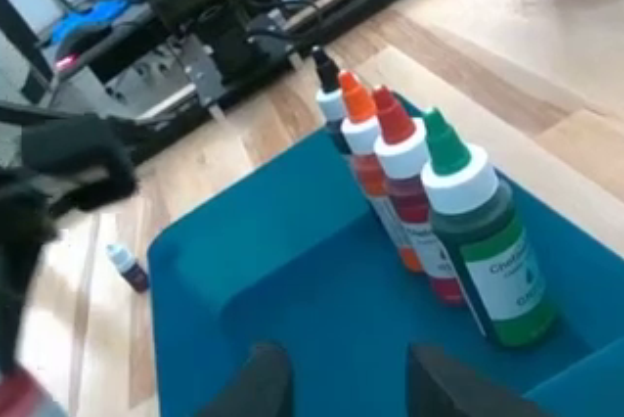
From the image, the width of the green-capped bottle is estimated at 30 millimetres.
The distance between the lens and the green-capped bottle is 248 millimetres.
Measured from the camera, the cap near <394, 118> is 278 millimetres away.
